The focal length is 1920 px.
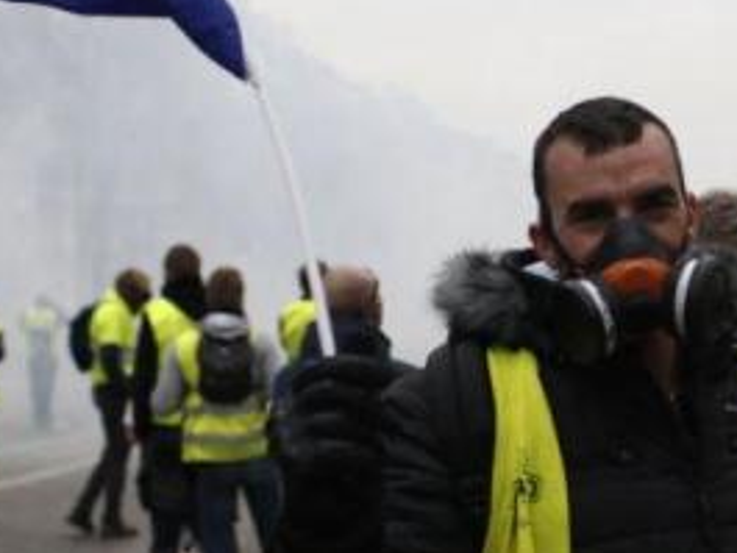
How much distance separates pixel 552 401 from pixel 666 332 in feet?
0.51

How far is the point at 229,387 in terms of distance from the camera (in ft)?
26.1

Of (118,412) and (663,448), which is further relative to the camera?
(118,412)

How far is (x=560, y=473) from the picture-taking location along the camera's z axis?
220cm

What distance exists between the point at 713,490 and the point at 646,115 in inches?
18.8

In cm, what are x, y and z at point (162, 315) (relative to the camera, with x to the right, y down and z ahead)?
(-92, 18, 882)

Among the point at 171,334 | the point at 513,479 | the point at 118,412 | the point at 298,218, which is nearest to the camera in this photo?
the point at 513,479

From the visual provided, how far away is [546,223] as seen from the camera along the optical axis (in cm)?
240

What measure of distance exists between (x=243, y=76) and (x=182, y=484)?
577cm

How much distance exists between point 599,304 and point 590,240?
209mm

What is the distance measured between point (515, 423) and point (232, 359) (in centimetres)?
590

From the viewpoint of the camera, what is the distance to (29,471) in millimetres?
17654

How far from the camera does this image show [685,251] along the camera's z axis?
7.66ft

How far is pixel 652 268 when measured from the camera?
2.17m

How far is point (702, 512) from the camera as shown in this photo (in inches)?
88.4

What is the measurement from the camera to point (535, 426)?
7.22ft

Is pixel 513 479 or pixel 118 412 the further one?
pixel 118 412

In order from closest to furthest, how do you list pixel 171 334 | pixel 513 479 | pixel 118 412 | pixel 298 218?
pixel 513 479
pixel 298 218
pixel 171 334
pixel 118 412

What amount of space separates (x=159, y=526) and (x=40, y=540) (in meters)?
3.78

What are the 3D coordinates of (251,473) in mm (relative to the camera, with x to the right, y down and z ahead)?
(-477, 816, 8036)

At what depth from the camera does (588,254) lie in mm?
2317

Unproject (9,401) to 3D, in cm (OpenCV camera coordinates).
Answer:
(-596, 209, 3293)
